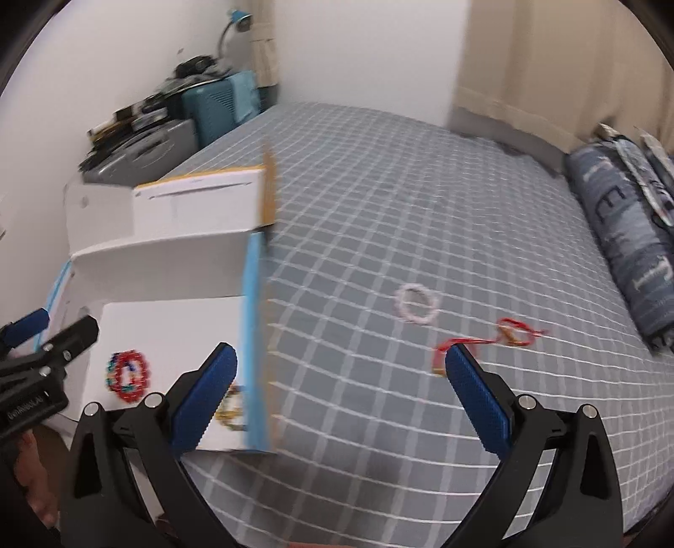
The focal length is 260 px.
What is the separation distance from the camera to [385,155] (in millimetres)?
784

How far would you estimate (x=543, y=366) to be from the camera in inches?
11.92

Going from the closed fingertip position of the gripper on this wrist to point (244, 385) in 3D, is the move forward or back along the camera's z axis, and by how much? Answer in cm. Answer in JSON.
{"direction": "forward", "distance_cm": 4.4}

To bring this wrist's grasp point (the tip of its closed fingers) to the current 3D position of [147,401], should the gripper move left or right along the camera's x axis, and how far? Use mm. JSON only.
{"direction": "left", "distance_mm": 64}

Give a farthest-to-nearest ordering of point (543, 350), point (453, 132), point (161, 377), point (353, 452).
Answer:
1. point (453, 132)
2. point (543, 350)
3. point (161, 377)
4. point (353, 452)

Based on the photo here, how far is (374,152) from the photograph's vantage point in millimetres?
795

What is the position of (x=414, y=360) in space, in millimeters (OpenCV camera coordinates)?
(92, 111, 316)

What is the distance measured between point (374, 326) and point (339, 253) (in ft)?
0.508

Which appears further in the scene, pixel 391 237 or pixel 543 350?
pixel 391 237

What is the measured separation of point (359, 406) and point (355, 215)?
1.261 ft

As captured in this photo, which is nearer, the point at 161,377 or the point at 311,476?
the point at 311,476

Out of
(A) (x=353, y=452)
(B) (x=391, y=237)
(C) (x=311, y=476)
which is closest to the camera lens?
(C) (x=311, y=476)

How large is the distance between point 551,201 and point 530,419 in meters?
0.999

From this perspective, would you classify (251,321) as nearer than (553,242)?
Yes

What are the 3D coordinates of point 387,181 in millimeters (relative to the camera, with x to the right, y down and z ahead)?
(120, -251, 664)

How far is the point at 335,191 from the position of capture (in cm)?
61.0

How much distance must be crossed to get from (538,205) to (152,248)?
102.0cm

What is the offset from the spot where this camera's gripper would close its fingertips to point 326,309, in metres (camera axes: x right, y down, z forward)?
(-0.025, 0.012, 0.235)

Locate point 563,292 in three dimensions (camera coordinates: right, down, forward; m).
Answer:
(0.492, 0.041, 0.423)

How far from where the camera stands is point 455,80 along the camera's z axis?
2.544ft

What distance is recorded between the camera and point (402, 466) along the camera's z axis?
0.737ft

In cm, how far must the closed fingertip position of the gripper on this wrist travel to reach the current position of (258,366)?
13.1

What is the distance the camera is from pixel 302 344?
323 millimetres

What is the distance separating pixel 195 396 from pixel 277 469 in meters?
0.223

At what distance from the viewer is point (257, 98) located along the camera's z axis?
96.9cm

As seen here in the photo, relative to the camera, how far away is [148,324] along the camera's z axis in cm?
31.1

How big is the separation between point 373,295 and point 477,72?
96.2cm
